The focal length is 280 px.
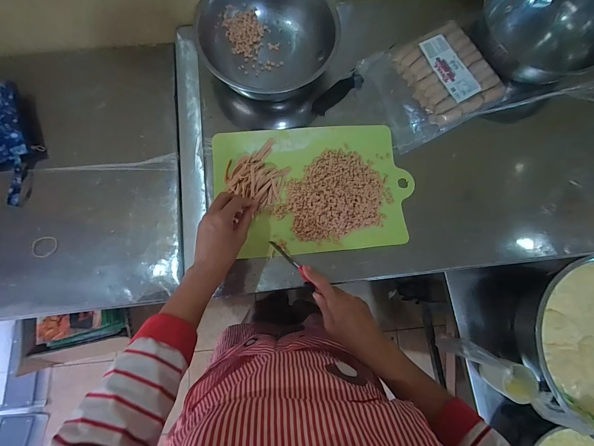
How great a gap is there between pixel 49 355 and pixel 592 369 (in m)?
1.493

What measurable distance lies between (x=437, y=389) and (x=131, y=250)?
595 millimetres

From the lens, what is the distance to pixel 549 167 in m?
0.673

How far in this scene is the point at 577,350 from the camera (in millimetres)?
671

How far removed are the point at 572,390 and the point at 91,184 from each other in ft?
3.832

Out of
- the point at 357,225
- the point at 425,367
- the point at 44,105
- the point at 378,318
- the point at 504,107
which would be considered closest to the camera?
the point at 357,225

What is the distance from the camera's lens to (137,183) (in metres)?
0.607

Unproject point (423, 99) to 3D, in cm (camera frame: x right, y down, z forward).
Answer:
(25.2, -24.6, 55.9)

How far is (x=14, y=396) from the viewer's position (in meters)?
1.166

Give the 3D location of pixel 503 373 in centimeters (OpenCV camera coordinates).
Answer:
(44.9, 32.7, 60.7)

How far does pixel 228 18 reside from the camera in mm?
572

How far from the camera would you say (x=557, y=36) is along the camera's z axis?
610mm

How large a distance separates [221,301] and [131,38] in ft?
3.160

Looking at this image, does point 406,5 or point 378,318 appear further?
point 378,318

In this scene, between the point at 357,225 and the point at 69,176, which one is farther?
the point at 69,176

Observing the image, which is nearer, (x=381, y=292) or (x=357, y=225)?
(x=357, y=225)

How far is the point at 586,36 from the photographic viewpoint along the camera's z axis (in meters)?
0.577

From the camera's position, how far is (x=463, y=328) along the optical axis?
0.723 m

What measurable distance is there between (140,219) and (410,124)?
58.5 cm

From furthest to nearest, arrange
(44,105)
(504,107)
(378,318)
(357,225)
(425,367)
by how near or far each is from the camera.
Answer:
(378,318)
(425,367)
(44,105)
(504,107)
(357,225)

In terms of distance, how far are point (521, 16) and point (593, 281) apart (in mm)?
649

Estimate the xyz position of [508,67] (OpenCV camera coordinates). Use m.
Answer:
(0.423, -0.311, 0.558)

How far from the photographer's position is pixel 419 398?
355 mm
